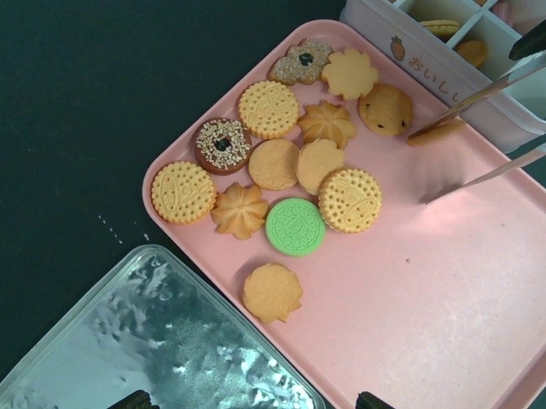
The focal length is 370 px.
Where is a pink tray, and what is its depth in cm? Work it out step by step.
Pixel: (457, 297)
Opposite edges: (283, 352), (471, 128)
Size in pixels = sqrt((471 - 283)**2 + (352 - 128)**2) = 292 px
True size ~ 22.0 cm
Depth = focal length * true size / size in pixels = 370 * 22.0 / 292 = 27.9 cm
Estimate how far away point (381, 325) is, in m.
0.27
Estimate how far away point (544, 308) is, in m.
0.27
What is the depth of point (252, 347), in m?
0.27
